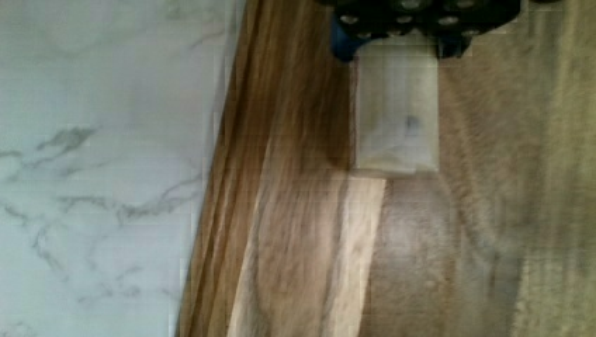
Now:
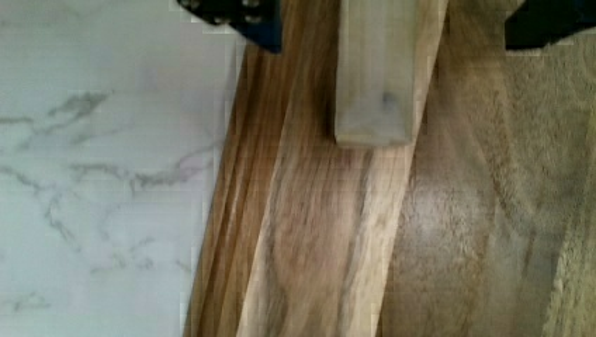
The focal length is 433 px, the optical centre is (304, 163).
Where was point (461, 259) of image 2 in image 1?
[431, 283]
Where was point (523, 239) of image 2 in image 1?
[487, 264]
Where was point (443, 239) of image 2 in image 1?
[414, 265]
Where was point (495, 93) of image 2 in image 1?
[456, 130]
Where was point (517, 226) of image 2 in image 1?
[482, 252]
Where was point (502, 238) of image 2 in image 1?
[468, 263]
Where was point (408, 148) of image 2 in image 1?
[379, 182]
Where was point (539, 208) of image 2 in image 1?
[500, 235]
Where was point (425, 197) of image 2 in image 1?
[396, 226]
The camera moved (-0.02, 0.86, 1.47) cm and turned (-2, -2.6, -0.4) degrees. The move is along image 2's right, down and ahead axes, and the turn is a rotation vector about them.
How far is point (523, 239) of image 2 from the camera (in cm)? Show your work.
Same point in image 1: (487, 264)
Lens distortion: small
Corrected for the turn = (487, 264) rotated by (2, 2.6, 0.4) degrees = (508, 251)
Parallax in x = 508 − 523 = -15 px
Pixels from centre = 508 − 304 = 204 px
Depth = (focal length × move right − pixels from centre × move ahead) / parallax = (433 × (-0.02) − 204 × 1.47) / (-15) = (-8.66 − 299.88) / (-15) = -308.54 / (-15) = 20.6 cm
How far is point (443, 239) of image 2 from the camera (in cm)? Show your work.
Same point in image 1: (414, 265)
Lens distortion: small
Corrected for the turn = (414, 265) rotated by (2, 2.6, 0.4) degrees = (434, 251)
Parallax in y = 251 − 239 = 12 px
Pixels from centre = 251 − 163 = 88 px
Depth = (focal length × move down − pixels from centre × move ahead) / parallax = (433 × 0.86 − 88 × 1.47) / 12 = (372.38 − 129.36) / 12 = 243.02 / 12 = 20.3 cm
